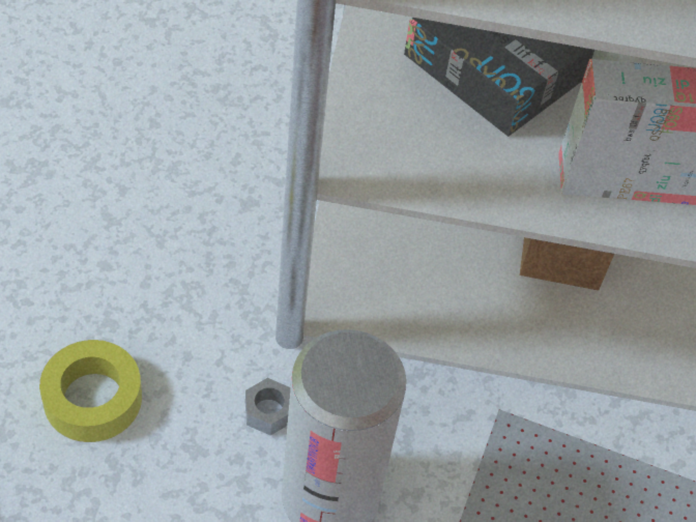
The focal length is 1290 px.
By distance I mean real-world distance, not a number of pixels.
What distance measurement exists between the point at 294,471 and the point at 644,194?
0.23 meters

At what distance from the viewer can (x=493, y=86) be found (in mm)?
660

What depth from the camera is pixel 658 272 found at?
0.80 meters

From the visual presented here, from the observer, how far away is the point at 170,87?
0.86 metres

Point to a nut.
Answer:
(263,394)

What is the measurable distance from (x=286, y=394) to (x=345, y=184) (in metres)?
0.14

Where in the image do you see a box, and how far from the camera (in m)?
(496, 69), 0.664 m

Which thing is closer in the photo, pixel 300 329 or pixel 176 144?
pixel 300 329

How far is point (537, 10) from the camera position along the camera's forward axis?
0.54m

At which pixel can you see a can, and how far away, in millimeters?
[341, 427], 580 millimeters

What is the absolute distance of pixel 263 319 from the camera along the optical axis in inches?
30.06

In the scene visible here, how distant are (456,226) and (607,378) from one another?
135 mm

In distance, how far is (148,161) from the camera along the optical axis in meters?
0.82

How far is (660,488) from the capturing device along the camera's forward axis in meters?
0.72

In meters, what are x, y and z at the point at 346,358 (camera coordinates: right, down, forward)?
(-0.001, 0.045, 0.596)

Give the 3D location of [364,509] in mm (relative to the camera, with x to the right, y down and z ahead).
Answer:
(8, 127, 661)

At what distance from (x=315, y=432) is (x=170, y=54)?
1.238 feet

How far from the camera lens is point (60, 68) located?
864mm
